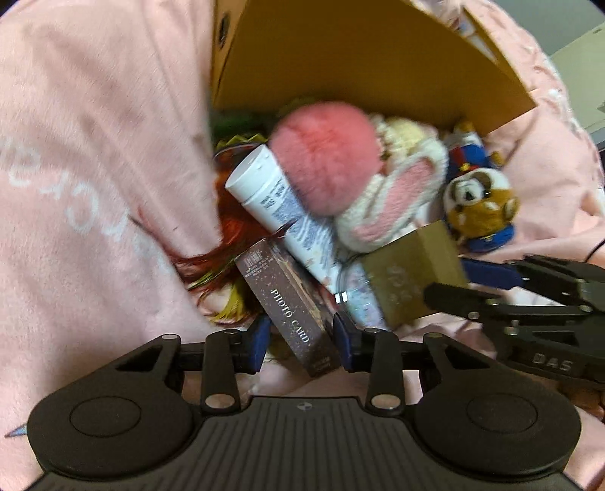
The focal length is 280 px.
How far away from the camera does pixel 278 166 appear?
6.77 inches

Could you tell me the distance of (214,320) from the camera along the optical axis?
0.534ft

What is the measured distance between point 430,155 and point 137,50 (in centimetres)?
19.6

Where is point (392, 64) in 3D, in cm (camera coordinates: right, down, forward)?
(5.7, -12.2, 14.6)

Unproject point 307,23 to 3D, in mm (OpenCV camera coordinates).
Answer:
(2, -118, 109)

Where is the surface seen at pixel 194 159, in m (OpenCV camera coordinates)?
(-0.067, -0.057, 0.158)

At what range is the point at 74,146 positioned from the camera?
0.277 feet

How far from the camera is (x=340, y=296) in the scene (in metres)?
0.210

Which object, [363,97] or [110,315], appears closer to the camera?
[110,315]

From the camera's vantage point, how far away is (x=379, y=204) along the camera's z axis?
7.04 inches

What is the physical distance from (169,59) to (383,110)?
16.3 centimetres

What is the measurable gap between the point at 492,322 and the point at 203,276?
0.166m

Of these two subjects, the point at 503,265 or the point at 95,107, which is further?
the point at 503,265

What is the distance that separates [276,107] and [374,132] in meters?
0.071

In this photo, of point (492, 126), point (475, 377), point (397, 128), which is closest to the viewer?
point (475, 377)

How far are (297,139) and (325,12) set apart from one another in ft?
0.269

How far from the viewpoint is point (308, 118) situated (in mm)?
165

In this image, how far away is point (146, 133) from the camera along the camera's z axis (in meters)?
0.128

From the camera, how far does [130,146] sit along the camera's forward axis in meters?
0.123

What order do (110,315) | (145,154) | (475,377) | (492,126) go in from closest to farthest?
(475,377)
(110,315)
(145,154)
(492,126)

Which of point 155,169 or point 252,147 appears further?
point 252,147

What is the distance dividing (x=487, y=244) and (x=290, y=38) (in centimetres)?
22.3

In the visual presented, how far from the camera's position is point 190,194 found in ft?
0.515
